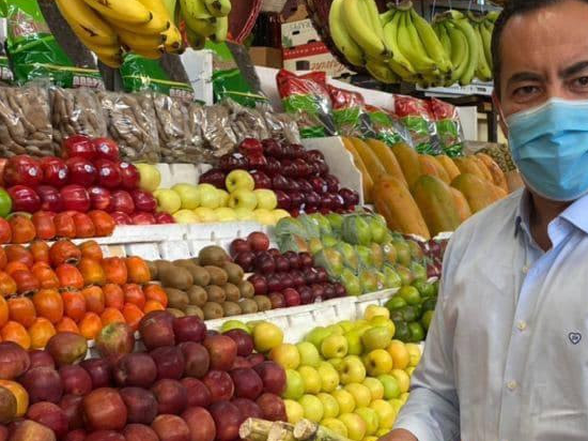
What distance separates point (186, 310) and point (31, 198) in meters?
0.72

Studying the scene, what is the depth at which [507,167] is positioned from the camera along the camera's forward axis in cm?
718

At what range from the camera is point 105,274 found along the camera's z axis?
11.6ft

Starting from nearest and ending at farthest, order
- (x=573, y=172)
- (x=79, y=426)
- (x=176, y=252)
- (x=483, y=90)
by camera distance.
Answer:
(x=573, y=172) → (x=79, y=426) → (x=176, y=252) → (x=483, y=90)

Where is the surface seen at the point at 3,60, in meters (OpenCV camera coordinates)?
(-1.21, -0.67, 4.22)

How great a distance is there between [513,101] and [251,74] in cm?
409

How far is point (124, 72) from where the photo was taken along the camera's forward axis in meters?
4.76

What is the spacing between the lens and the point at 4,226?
3435 mm

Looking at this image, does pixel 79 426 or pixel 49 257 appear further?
pixel 49 257

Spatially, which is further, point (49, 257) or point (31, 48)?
point (31, 48)

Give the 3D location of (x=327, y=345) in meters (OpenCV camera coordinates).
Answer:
(0.14, 0.52, 3.94)

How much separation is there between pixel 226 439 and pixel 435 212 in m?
3.04

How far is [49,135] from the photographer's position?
13.3ft

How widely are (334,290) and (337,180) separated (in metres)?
1.19

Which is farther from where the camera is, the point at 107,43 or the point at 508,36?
the point at 107,43

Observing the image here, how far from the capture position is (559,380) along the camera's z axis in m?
1.56

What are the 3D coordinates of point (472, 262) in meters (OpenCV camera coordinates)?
(0.35, 0.08, 1.80)

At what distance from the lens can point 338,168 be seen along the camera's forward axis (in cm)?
545

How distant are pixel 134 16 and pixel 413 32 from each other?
2.02 metres

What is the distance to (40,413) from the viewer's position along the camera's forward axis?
2641mm

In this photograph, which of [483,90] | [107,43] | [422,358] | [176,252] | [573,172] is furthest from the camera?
[483,90]

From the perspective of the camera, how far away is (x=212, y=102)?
17.5 ft

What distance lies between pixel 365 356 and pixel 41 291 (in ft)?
4.89
